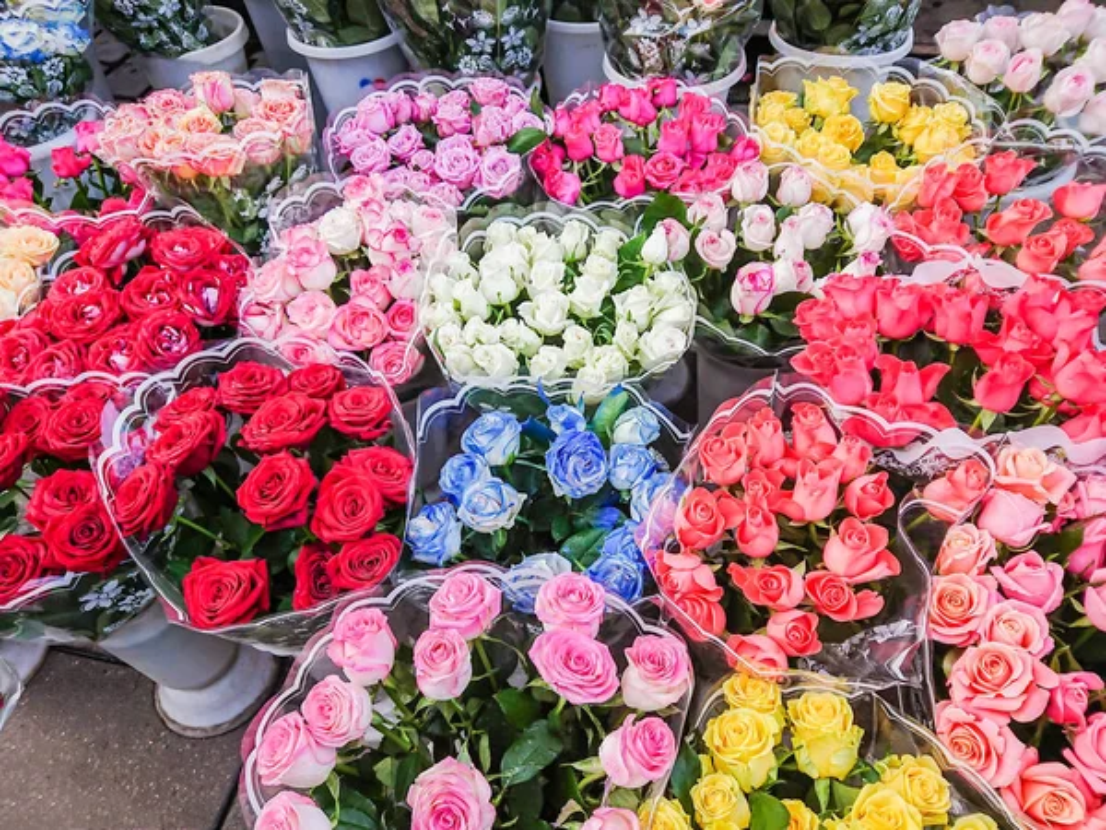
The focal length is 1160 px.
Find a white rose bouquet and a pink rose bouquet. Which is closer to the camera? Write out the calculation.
White rose bouquet: pixel (555, 305), depth ≈ 120.2 cm
Pink rose bouquet: pixel (439, 137), depth ≈ 155.7 cm
Comparison: 120.2 < 155.7
Answer: white rose bouquet
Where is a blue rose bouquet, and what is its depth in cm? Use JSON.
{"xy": [548, 486], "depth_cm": 115.0}
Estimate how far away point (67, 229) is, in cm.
149.1
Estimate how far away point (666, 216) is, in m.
1.311
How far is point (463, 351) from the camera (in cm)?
119.2
